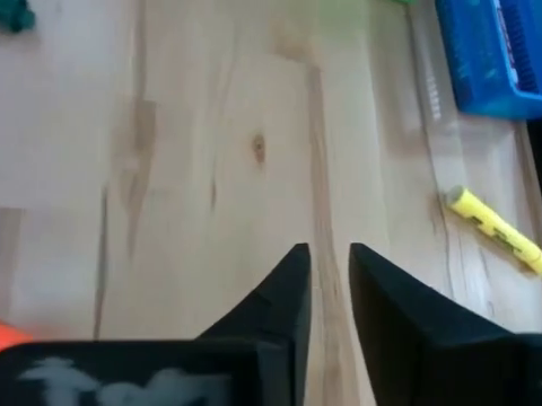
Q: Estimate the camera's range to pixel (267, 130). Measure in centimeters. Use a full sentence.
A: Pixel (267, 130) is at a depth of 23.3 cm.
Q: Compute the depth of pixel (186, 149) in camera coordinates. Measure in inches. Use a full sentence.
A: From the viewpoint of this photo, pixel (186, 149) is 8.4 in away.
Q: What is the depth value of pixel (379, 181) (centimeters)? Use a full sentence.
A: The depth of pixel (379, 181) is 25.7 cm.
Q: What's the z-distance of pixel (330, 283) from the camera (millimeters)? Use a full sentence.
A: Looking through the camera, pixel (330, 283) is about 226 mm away.
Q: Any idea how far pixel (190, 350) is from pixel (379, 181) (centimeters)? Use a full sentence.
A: The distance separating pixel (190, 350) and pixel (379, 181) is roughly 24.0 cm.
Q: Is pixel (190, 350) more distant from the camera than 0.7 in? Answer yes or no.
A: yes
